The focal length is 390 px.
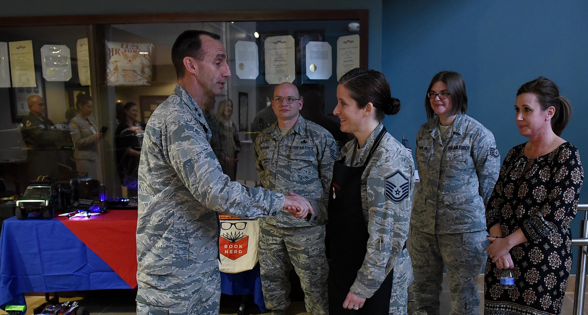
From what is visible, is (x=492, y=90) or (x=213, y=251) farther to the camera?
(x=492, y=90)

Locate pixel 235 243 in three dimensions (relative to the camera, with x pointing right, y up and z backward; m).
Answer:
(-0.46, -0.68, -3.12)

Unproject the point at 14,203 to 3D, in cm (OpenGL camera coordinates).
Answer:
(-260, -43, -367)

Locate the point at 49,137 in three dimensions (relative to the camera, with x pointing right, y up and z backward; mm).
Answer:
(-2306, 190, -3717)

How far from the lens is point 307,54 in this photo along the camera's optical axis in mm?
3510

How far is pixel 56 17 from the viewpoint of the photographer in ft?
11.3

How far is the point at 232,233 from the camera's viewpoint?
313 centimetres

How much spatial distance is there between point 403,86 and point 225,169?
6.08 ft

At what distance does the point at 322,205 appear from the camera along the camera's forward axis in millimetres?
2080

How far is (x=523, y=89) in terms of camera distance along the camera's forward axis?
208 centimetres

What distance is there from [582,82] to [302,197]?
3173 mm

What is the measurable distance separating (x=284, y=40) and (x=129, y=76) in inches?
57.6

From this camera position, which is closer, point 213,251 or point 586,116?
point 213,251

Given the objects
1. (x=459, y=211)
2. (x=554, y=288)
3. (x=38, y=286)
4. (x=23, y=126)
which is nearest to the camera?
(x=554, y=288)

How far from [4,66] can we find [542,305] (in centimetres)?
450

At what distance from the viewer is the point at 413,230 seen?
9.21ft

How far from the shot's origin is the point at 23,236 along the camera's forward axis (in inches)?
123

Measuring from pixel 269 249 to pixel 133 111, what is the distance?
1839mm

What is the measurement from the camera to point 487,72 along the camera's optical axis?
364cm

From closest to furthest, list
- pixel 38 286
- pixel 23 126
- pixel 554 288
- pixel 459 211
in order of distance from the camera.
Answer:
pixel 554 288 → pixel 459 211 → pixel 38 286 → pixel 23 126

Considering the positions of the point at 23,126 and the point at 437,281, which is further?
the point at 23,126

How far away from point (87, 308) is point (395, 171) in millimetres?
3143

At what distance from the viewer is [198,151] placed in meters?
1.63
